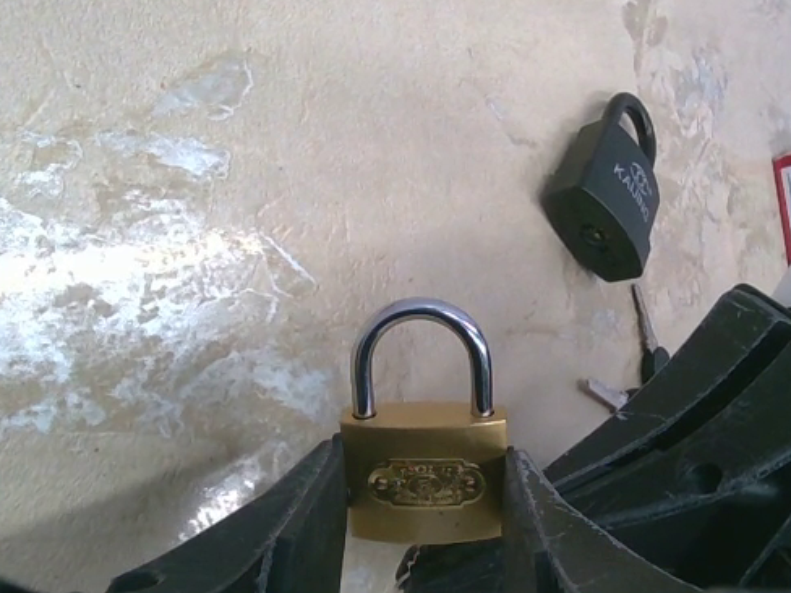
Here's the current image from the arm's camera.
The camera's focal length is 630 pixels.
> If this shot were printed on clear film and looked at from the front, would the small brass padlock near (425, 462) appear on the left or right of the black padlock near (602, 196)?
left
> If you cut out the small brass padlock near (425, 462) and the black padlock near (602, 196) and pasted them in a row reversing their left-to-right order, which would be leftmost, the small brass padlock near (425, 462) or the black padlock near (602, 196)?
the black padlock
